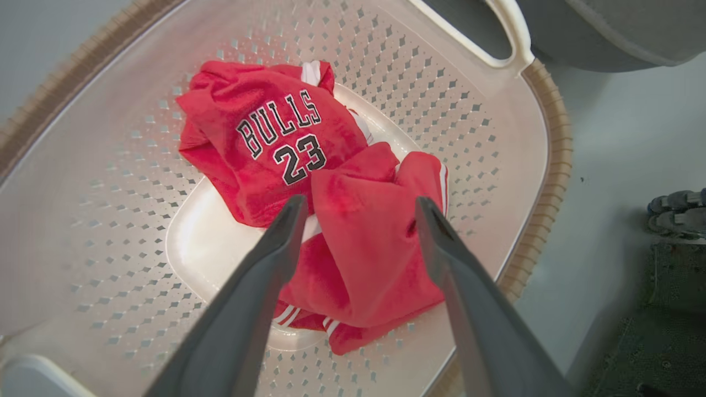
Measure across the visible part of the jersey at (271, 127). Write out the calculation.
True span ≈ 13.8 cm
Edge pixels: (209, 179), (334, 76)
Span in pixels = √((334 - 209)² + (179 - 76)²) = 162 px
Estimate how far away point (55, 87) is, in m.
0.11
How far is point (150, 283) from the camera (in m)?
0.19
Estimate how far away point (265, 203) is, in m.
0.20
